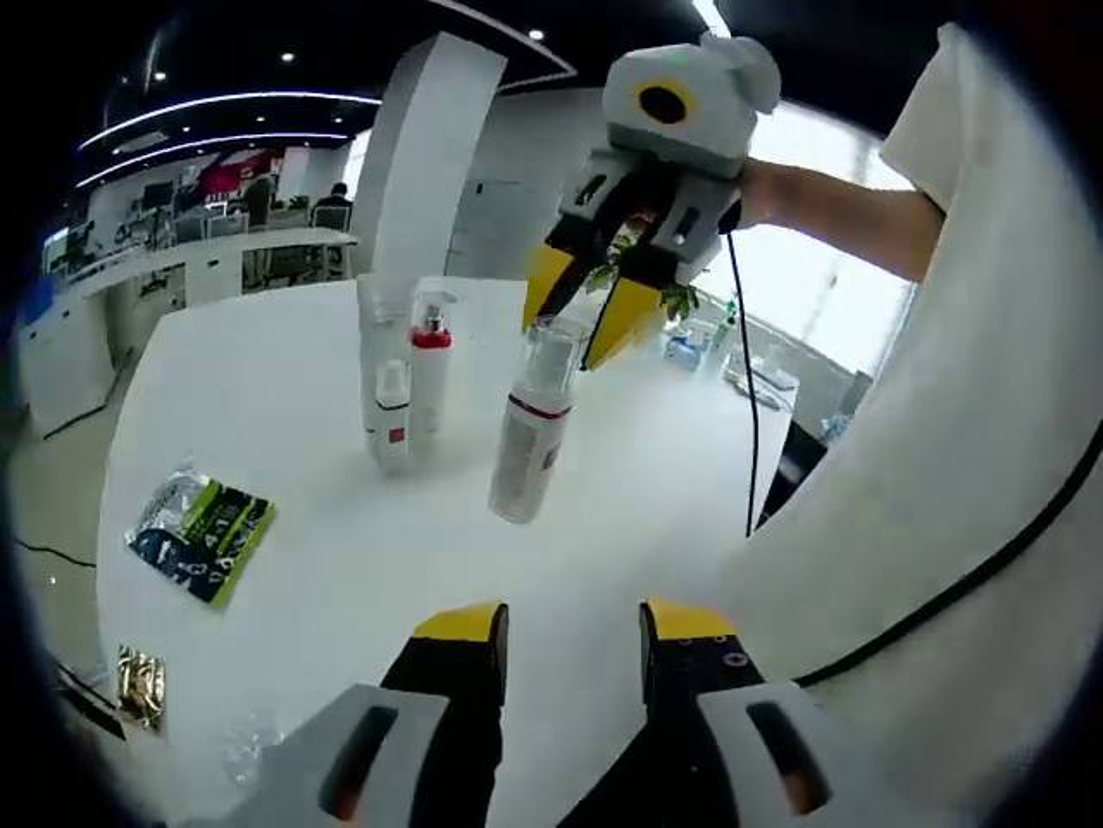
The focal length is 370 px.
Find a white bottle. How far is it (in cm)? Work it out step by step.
Location: (538, 406)
Edges: (506, 411), (564, 428)
Span in pixels = sqrt((564 - 506)**2 + (428 - 411)**2) = 60 px
Physical span ~ 3.0 cm
Distance from the camera = focal length * physical span / span in pixels = 370 * 3.0 / 60 = 18.5 cm
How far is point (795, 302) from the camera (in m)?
1.934
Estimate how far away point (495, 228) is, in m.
2.986
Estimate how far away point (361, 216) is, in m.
2.136
